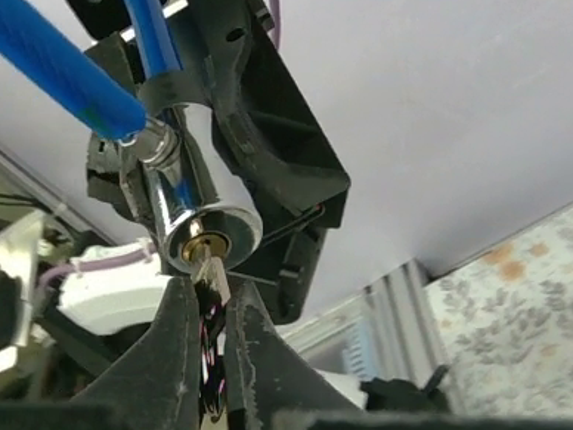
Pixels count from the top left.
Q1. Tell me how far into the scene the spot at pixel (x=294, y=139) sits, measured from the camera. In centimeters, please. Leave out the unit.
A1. 23.5

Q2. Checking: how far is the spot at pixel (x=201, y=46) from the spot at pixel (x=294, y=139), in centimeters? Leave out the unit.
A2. 5.1

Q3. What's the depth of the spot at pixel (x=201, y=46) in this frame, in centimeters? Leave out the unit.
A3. 24.1

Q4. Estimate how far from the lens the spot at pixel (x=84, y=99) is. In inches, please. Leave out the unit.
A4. 5.2

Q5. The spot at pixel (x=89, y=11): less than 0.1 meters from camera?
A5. No.

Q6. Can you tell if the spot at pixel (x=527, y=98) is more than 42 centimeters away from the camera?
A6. Yes.

